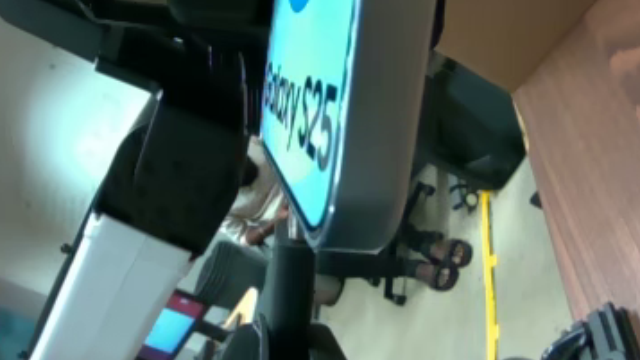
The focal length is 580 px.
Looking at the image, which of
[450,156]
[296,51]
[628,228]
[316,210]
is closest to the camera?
[316,210]

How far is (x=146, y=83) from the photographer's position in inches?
9.27

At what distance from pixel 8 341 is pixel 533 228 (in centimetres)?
375.8

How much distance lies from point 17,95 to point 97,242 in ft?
10.38

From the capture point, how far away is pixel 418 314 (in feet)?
8.24

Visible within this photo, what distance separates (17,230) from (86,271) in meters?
3.85

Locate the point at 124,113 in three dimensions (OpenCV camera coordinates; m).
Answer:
(-1.042, -0.353, 3.024)

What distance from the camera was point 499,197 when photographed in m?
2.27

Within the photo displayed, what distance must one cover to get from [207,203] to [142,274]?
0.182ft

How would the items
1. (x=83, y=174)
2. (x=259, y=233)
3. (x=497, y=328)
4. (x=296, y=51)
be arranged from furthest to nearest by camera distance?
1. (x=83, y=174)
2. (x=259, y=233)
3. (x=497, y=328)
4. (x=296, y=51)

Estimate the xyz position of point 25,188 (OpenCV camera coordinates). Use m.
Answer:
(-1.779, 0.055, 3.419)

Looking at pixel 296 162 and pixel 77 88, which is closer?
pixel 296 162

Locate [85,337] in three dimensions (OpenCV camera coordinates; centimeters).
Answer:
(-12.5, 8.3, 30.7)

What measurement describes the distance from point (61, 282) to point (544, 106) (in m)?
0.64

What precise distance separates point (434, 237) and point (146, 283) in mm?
2292

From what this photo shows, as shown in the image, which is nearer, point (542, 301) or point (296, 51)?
point (296, 51)

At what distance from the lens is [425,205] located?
9.101 feet

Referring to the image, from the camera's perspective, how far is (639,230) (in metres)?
0.55

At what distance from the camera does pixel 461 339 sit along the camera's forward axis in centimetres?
215.4

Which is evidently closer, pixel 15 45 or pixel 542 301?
pixel 542 301

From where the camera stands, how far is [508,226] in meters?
2.16

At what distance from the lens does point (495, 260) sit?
2154mm

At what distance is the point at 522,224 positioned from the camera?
2080 millimetres
